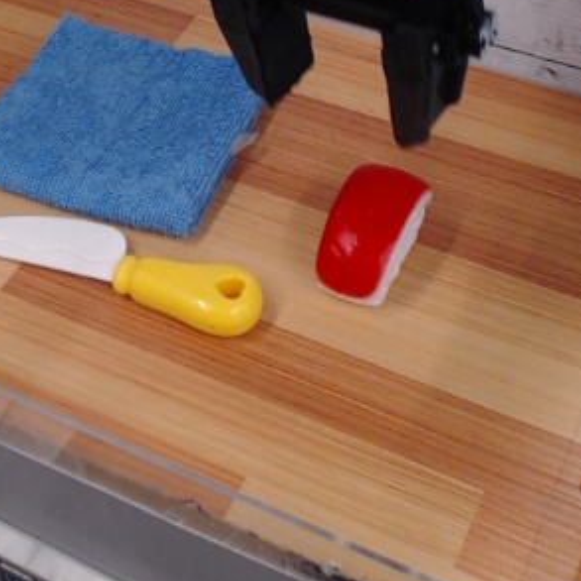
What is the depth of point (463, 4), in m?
0.331
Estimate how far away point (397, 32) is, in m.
0.338
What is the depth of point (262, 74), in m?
0.395
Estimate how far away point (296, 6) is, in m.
0.373
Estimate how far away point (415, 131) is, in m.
0.364
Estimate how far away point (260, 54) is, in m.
0.390
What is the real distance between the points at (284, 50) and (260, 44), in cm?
1.5
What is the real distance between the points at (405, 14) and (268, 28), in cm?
6.2
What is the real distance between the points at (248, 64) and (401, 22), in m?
0.069
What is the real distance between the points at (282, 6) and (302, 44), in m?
0.020
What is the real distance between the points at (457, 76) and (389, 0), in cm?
3.7
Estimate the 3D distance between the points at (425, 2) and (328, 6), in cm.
3.7
